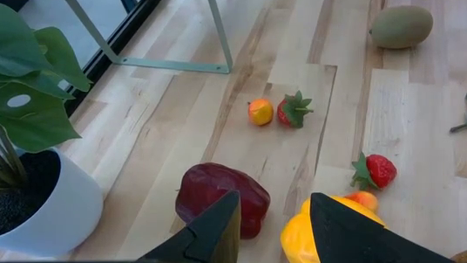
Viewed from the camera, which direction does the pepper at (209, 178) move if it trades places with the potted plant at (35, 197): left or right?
Left.
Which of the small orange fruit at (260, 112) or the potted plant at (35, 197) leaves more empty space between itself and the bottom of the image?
The small orange fruit.
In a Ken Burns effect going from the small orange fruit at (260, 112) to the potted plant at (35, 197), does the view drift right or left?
Left.
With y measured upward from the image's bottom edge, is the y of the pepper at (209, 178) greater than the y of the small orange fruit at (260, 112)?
No.
